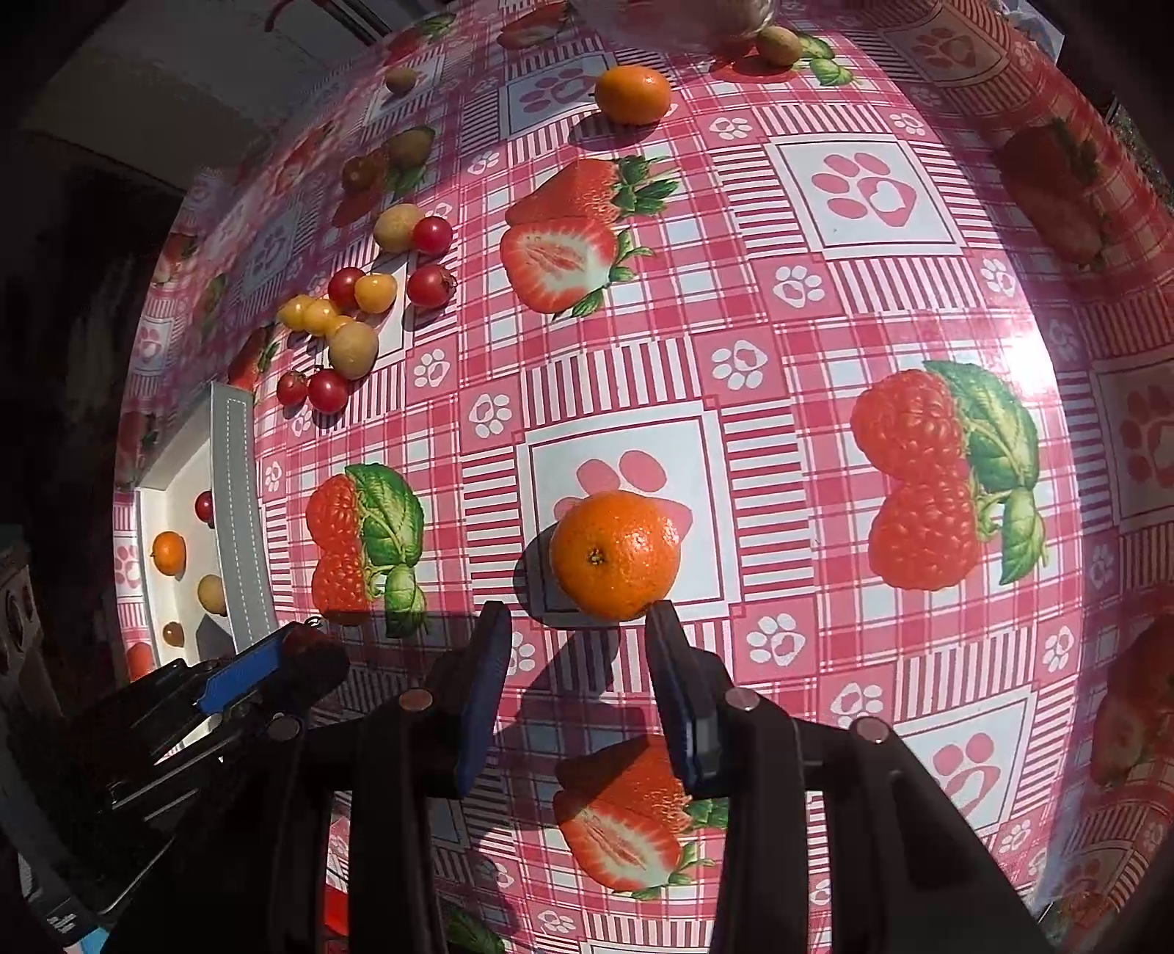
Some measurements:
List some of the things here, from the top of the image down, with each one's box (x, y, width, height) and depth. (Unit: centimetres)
brown kiwi fruit: [384, 126, 51, 44], 19.3 cm
brown kiwi fruit: [373, 203, 51, 52], 18.1 cm
red cherry tomato: [412, 216, 41, 41], 18.0 cm
red cherry tomato: [406, 264, 50, 45], 17.5 cm
red cherry tomato: [327, 266, 38, 44], 19.5 cm
yellow cherry tomato: [354, 272, 44, 42], 18.8 cm
yellow cherry tomato: [277, 294, 37, 38], 21.1 cm
yellow cherry tomato: [303, 298, 35, 39], 20.1 cm
red cherry tomato: [308, 368, 41, 47], 19.4 cm
red cherry tomato: [276, 371, 31, 36], 21.0 cm
red cherry tomato: [282, 623, 48, 34], 15.5 cm

